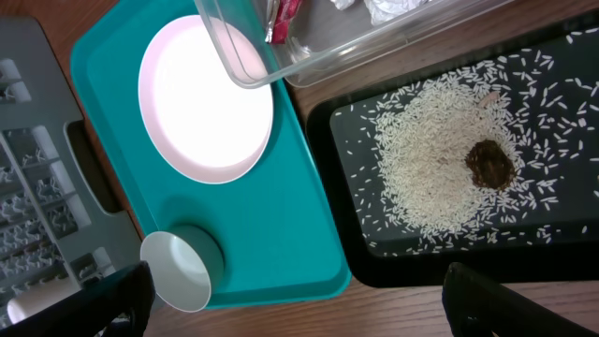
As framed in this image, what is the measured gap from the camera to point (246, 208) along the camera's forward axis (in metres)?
0.380

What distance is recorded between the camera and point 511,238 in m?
0.269

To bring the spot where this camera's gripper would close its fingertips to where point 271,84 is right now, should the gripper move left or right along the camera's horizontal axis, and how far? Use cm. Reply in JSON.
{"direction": "left", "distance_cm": 2.6}

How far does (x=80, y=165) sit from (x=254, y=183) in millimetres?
284

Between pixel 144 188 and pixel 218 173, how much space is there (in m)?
0.153

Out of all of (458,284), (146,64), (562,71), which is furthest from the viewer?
(146,64)

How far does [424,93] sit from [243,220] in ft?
0.832

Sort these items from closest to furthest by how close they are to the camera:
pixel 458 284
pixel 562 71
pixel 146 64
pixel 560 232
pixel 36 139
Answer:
pixel 458 284 → pixel 562 71 → pixel 560 232 → pixel 146 64 → pixel 36 139

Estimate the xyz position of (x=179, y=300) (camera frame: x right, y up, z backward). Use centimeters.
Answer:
(-16.5, -18.8, -42.4)

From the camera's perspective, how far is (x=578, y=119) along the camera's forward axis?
0.229 m

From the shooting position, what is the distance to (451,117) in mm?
260

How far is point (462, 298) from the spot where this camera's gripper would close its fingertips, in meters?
0.048

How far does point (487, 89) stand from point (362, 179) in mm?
133

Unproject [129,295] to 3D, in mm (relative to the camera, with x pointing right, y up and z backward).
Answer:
(-46, -35, -82)

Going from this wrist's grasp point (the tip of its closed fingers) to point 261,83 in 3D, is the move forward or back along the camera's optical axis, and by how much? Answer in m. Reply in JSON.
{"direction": "forward", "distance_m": 0.123}

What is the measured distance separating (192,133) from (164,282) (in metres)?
0.224

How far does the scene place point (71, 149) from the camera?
1.442 ft

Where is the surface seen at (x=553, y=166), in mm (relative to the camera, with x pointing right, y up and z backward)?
(207, 1, -243)

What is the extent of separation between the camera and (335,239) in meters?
0.342

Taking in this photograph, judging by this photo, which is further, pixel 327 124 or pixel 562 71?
pixel 327 124

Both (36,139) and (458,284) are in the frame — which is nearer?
(458,284)

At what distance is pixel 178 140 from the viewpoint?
385mm

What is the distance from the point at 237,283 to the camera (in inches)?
16.66

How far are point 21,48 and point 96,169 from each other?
0.631 feet

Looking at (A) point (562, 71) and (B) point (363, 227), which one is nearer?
(A) point (562, 71)

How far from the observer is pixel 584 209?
24.3cm

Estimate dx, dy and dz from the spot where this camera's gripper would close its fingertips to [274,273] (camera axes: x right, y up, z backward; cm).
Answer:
(-2.8, -10.3, -29.7)
